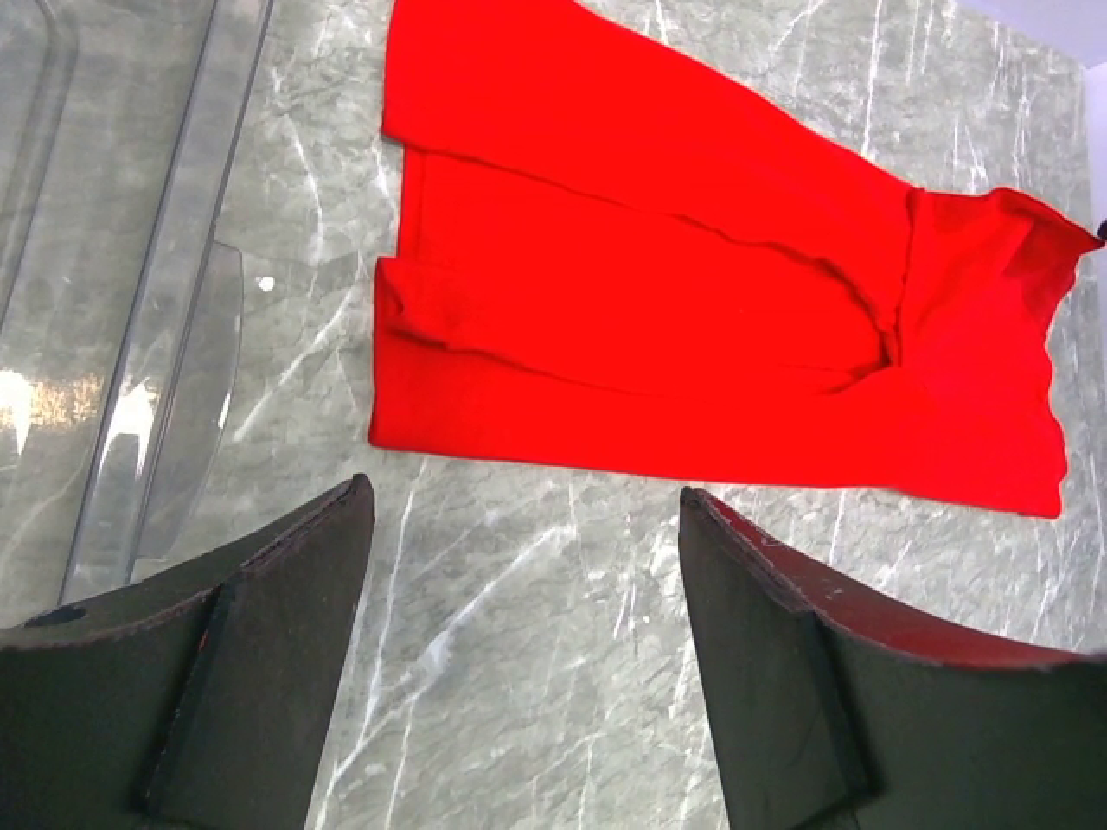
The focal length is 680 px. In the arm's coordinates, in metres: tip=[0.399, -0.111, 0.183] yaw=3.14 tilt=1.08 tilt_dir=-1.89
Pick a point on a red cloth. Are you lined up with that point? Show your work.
Red cloth: pixel (647, 277)
Where the gripper would land, going straight down: (341, 495)
Error right in the picture: about 0.160 m
Error up in the picture: about 0.123 m
Picture right, in the arm's axes = (cos(yaw), sin(yaw)) = (cos(3.14), sin(3.14)) = (-1.000, 0.002)
Picture up, in the arm's axes = (-sin(yaw), cos(yaw)) = (-0.002, -1.000)
Move = error right * picture right + error up * picture up = 0.160 * (-1.000, 0.002) + 0.123 * (-0.002, -1.000) = (-0.160, -0.123) m
New position = tip + move = (0.399, -0.111) + (-0.160, -0.123) = (0.239, -0.234) m
Length of the move = sqrt((-0.160)^2 + (-0.123)^2) = 0.202 m
Lined up (within 0.02 m)? 0.202 >= 0.02, so no
